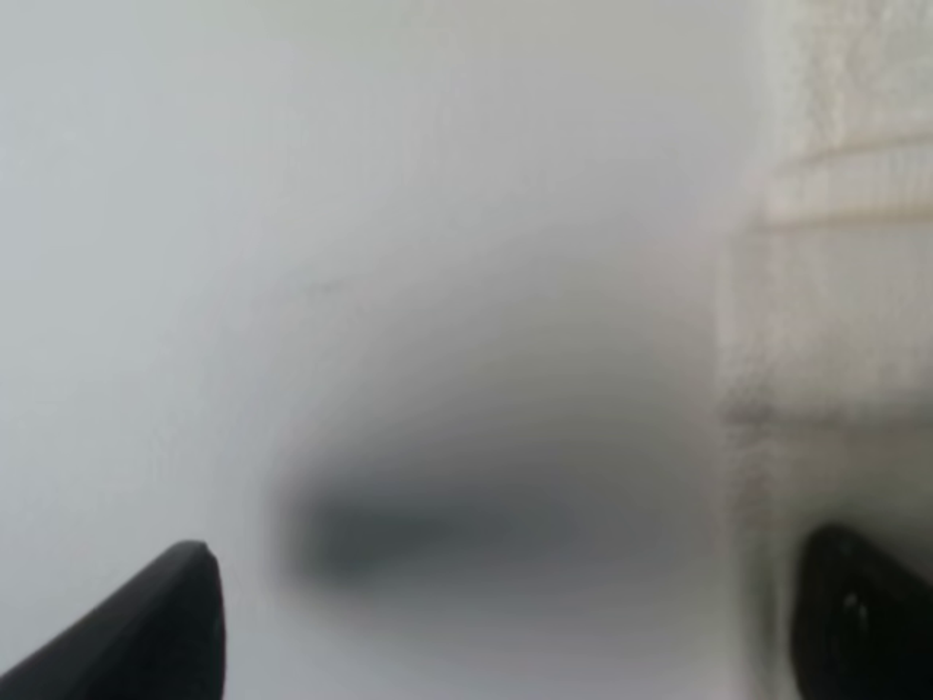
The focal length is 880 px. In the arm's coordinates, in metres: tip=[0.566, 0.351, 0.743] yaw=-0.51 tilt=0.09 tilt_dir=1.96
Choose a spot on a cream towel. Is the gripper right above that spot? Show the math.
Cream towel: at (853, 219)
Spot straight below the gripper: (500, 540)
Gap right in the image ~ 0.042 m
Gap up in the image ~ 0.049 m
Image right, in the arm's axes = (cos(yaw), sin(yaw)) = (cos(-0.51), sin(-0.51)) = (0.873, -0.488)
Image up, in the arm's axes = (-sin(yaw), cos(yaw)) = (0.488, 0.873)
Move = gap right * image right + gap up * image up = 0.042 * (0.873, -0.488) + 0.049 * (0.488, 0.873) = (0.061, 0.022) m
Goal = tip + move = (0.566, 0.351) + (0.061, 0.022) = (0.627, 0.373) m
Distance to move = sqrt(0.061**2 + 0.022**2) = 0.065 m
Lined up (within 0.02 m)? 0.065 >= 0.02, so no
